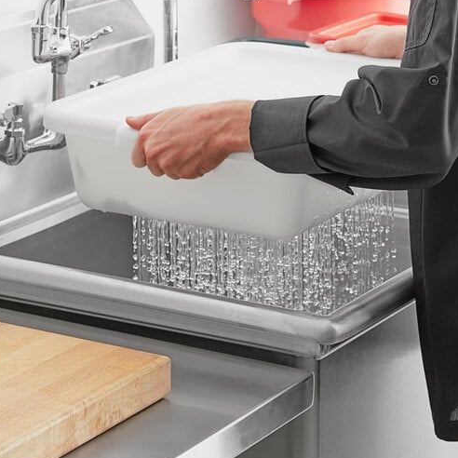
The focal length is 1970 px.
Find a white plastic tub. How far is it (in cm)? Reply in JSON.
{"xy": [237, 174], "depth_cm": 257.9}
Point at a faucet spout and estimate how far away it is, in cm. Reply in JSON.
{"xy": [73, 45], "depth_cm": 297.1}
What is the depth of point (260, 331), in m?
2.555
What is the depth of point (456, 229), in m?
2.649
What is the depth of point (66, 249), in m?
3.111
